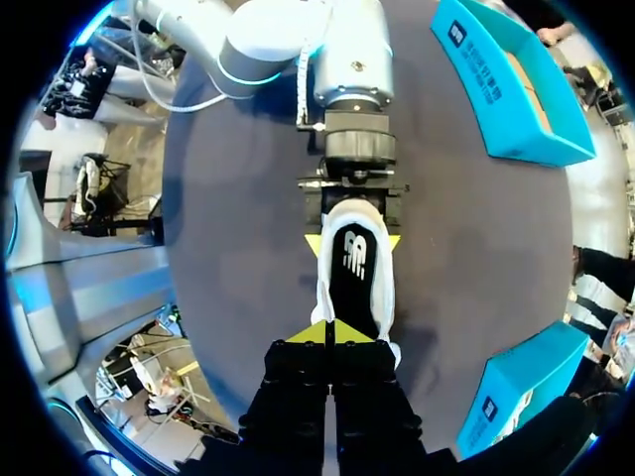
Prompt: Tell me the distance from the camera to the spot at pixel (205, 167). Answer in millimetres. Tell me briefly.
Response: The spot at pixel (205, 167) sits 311 mm from the camera.

Prompt: Work out how far the spot at pixel (284, 161) is from the camera's viewpoint. Answer in millimetres. Use a full sentence.
Response: Relative to the camera, the spot at pixel (284, 161) sits at a depth of 301 mm.

Prompt: What's the z-distance of the spot at pixel (353, 131) from the camera? Answer in millimetres. Use a full sentence.
Response: Seen from the camera, the spot at pixel (353, 131) lies at a depth of 159 mm.

Prompt: distance camera the spot at pixel (406, 324)
Answer in millimetres. Use a full sentence.
Response: In camera coordinates, the spot at pixel (406, 324) has a depth of 308 mm.

Prompt: How far apart are the spot at pixel (204, 278) and the spot at pixel (284, 161) in real space, point to point? Answer in millimetres. Use a full sentence.
Response: A straight line from the spot at pixel (204, 278) to the spot at pixel (284, 161) would be 250 mm long.

Prompt: Less than 140 mm from the camera: is that where the spot at pixel (204, 278) is?
Response: no

